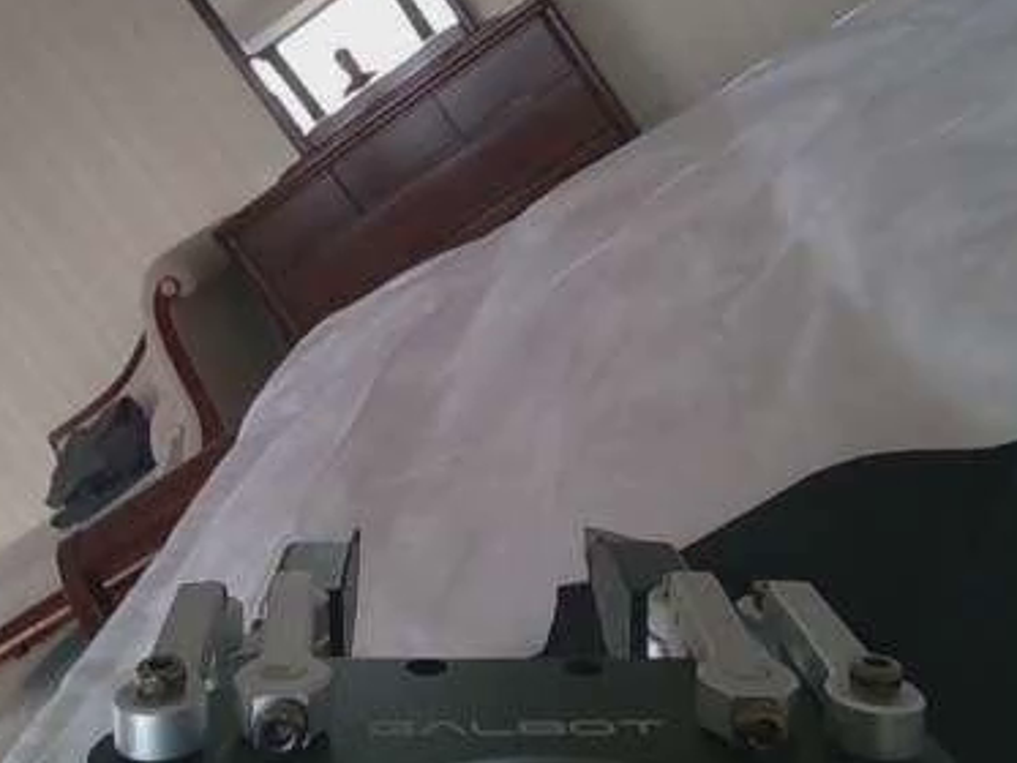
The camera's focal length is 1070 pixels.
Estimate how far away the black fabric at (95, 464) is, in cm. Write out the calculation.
Real size ≈ 41.4 cm
Edge pixels: (48, 501), (149, 423)
Apparent size = √((149 − 48)² + (501 − 423)²) = 128 px
Depth = focal length × real size ÷ apparent size = 1070 × 41.4 ÷ 128 = 346.1 cm
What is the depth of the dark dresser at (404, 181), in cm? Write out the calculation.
Real size ≈ 114.4 cm
Edge pixels: (251, 283), (590, 60)
Apparent size = √((590 − 251)² + (283 − 60)²) = 406 px
Depth = focal length × real size ÷ apparent size = 1070 × 114.4 ÷ 406 = 301.5 cm
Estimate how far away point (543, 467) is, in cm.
57.3
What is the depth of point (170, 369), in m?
2.937
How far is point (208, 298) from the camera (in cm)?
309.1
